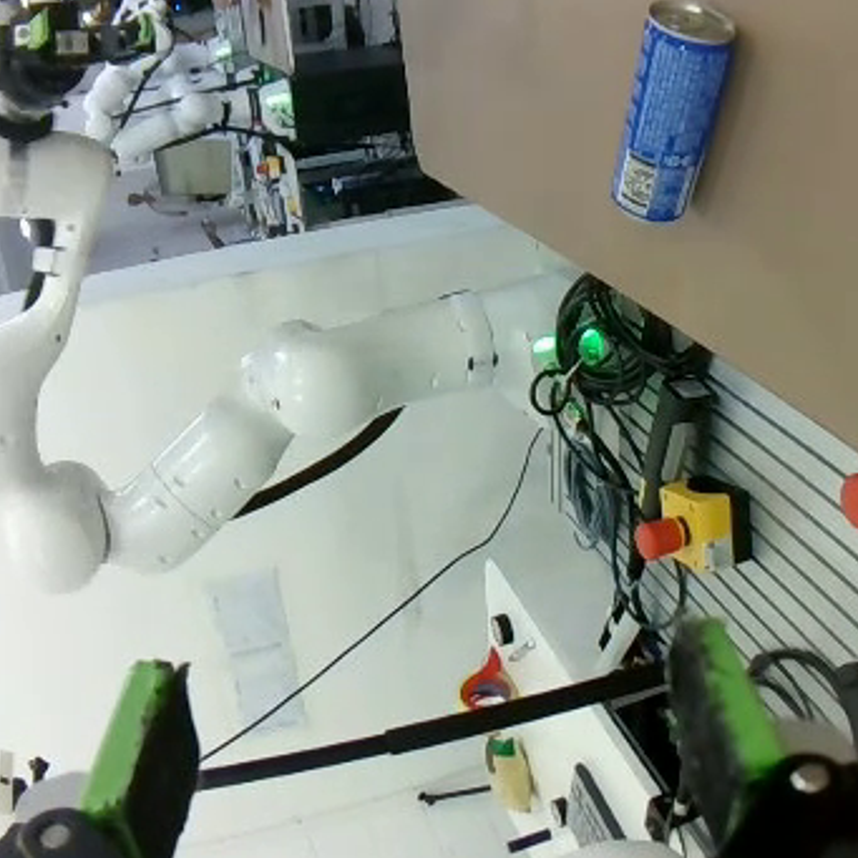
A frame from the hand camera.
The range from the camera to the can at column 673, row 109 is 48.8cm.
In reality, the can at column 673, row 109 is 5.2cm wide.
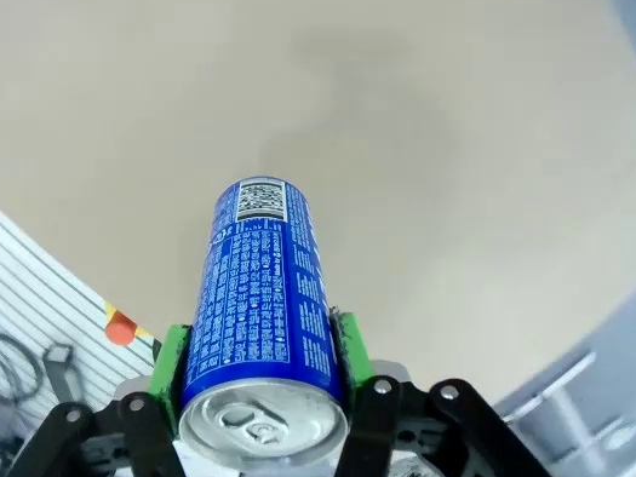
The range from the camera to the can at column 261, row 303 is 13.3cm.
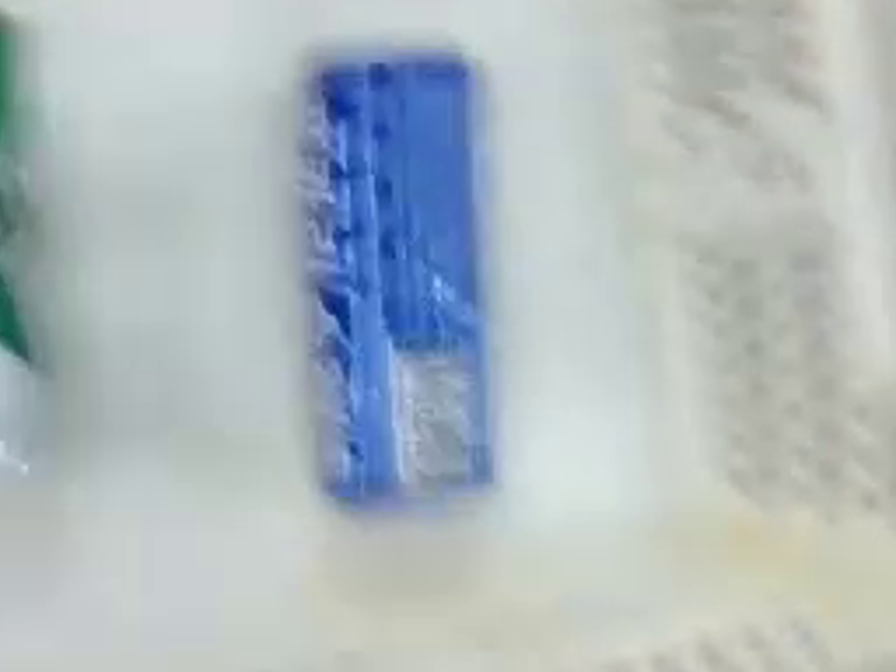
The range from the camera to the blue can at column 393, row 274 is 36.2cm.
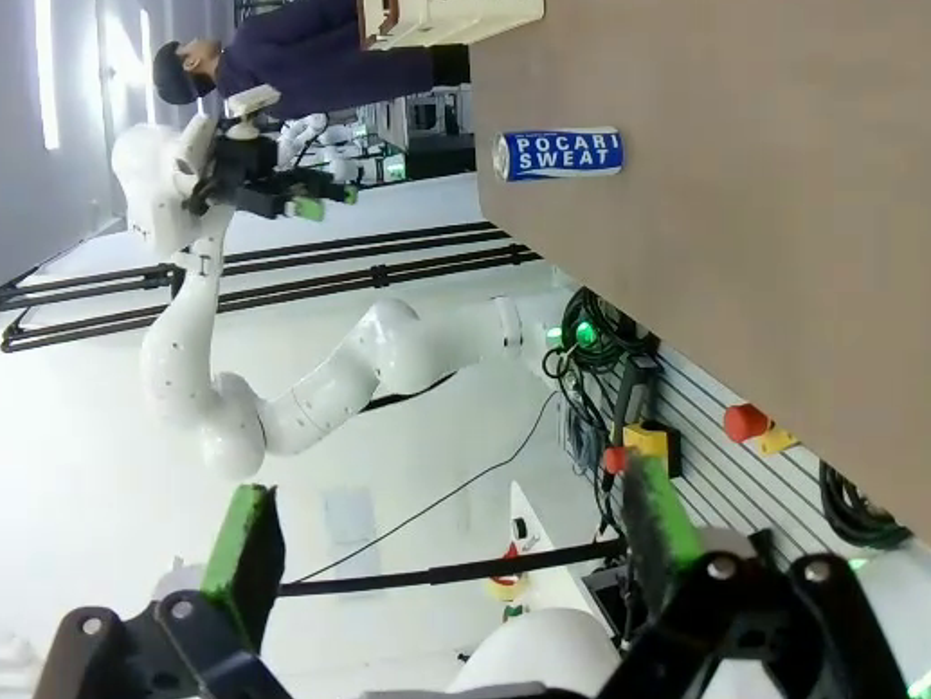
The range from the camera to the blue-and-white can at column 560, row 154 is 64.7cm.
